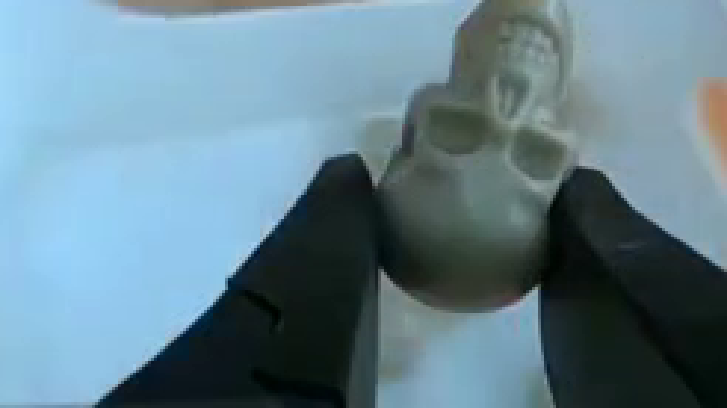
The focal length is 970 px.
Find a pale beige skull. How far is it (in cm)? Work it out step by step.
Position in the image: (483, 158)
Endpoints: (405, 122), (569, 171)
Apparent size = √((569 − 405)² + (171 − 122)²) = 171 px
Actual size ≈ 1.7 cm
Depth = focal length × actual size / apparent size = 970 × 1.7 / 171 = 9.6 cm
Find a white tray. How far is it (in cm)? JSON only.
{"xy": [137, 128], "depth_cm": 26.1}
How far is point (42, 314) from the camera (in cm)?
23.7
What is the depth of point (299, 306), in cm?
7.2
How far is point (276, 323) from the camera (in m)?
0.070
